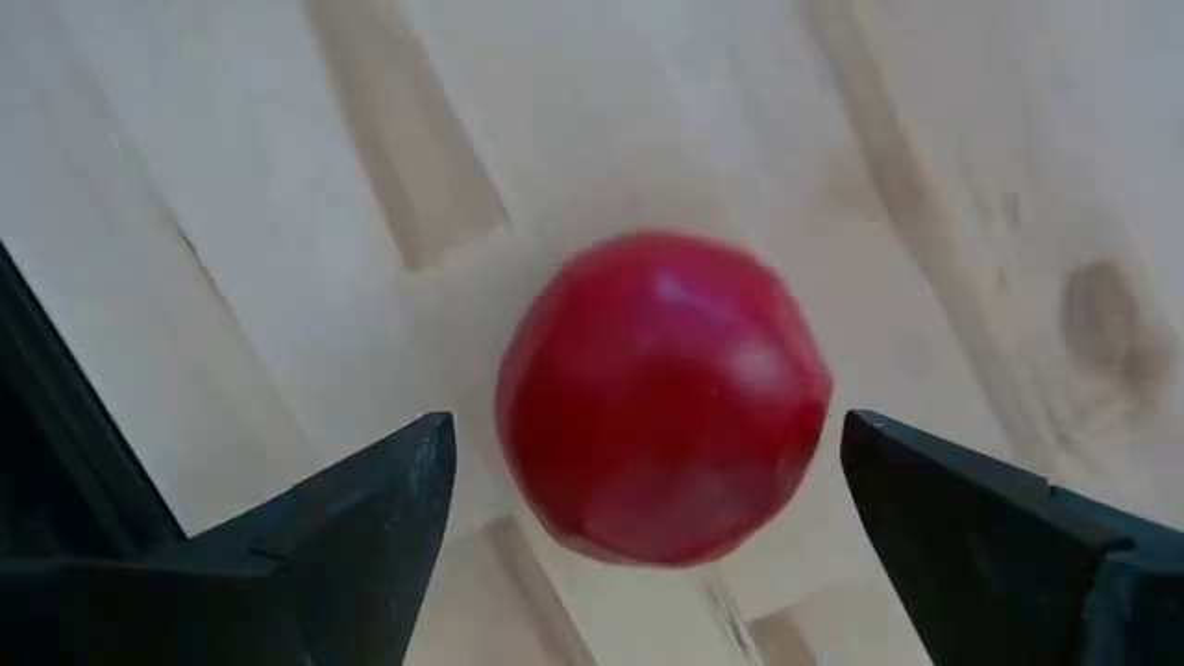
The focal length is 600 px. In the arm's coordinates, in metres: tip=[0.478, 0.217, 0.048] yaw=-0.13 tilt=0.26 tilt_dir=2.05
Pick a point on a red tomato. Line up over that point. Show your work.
Red tomato: at (663, 380)
Going straight down, the gripper lands at: (660, 437)
Error right in the picture ≈ 0.001 m
Error up in the picture ≈ 0.013 m
Picture right, in the arm's axes = (cos(yaw), sin(yaw)) = (cos(-0.13), sin(-0.13)) = (0.992, -0.130)
Picture up, in the arm's axes = (-sin(yaw), cos(yaw)) = (0.130, 0.992)
Move = error right · picture right + error up · picture up = 0.001 · (0.992, -0.130) + 0.013 · (0.130, 0.992) = (0.003, 0.013) m
Goal = tip + move = (0.478, 0.217) + (0.003, 0.013) = (0.481, 0.230) m
Length of the move = √(0.003² + 0.013²) = 0.013 m
Lined up already (within 0.02 m)? 0.013 < 0.02, so yes
